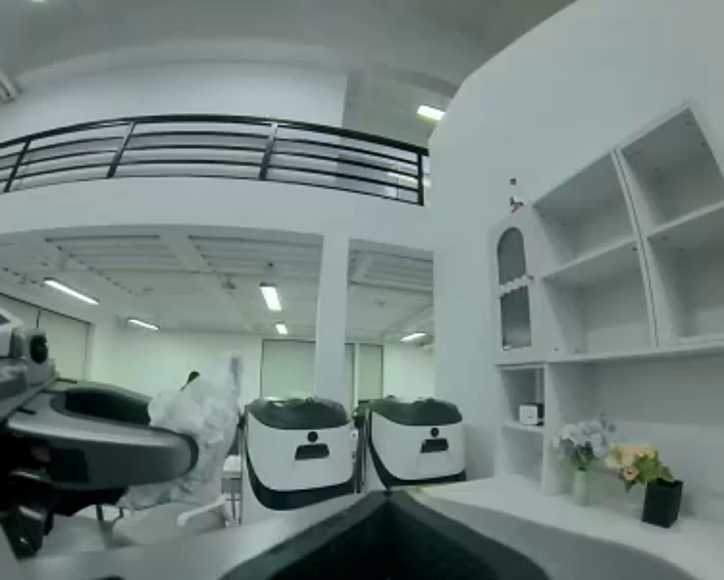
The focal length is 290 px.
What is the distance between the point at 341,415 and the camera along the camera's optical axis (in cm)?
141.9

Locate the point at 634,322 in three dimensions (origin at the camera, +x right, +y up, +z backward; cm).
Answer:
(96.0, -7.4, -77.2)

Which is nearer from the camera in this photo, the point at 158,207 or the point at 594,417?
the point at 594,417

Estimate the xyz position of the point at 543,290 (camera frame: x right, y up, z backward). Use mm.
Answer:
(689, 21, -986)

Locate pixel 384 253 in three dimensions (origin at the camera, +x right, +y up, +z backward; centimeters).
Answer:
(21.0, 35.6, -280.5)

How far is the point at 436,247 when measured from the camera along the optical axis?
2.591m

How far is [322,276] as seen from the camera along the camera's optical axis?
7.684 ft

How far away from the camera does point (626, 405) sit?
73.7 centimetres

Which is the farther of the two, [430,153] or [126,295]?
[126,295]

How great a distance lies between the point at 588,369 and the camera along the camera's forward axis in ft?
3.064

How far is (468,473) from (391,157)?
119.32 inches

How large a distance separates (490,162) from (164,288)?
175.83 inches

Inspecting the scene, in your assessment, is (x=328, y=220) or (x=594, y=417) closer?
(x=594, y=417)

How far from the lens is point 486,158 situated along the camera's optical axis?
1886 mm

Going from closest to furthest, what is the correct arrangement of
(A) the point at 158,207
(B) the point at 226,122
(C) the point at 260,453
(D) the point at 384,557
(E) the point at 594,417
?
(D) the point at 384,557 < (E) the point at 594,417 < (C) the point at 260,453 < (A) the point at 158,207 < (B) the point at 226,122

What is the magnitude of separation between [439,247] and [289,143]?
6.015 feet

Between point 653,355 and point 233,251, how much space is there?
3631 millimetres

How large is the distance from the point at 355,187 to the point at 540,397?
2.501 meters

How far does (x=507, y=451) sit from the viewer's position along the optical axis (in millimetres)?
1044

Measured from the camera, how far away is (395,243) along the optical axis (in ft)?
8.477

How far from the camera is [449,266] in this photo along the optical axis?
2.282m

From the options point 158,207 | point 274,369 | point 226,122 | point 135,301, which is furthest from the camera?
point 274,369

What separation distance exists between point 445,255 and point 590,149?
1.428 m
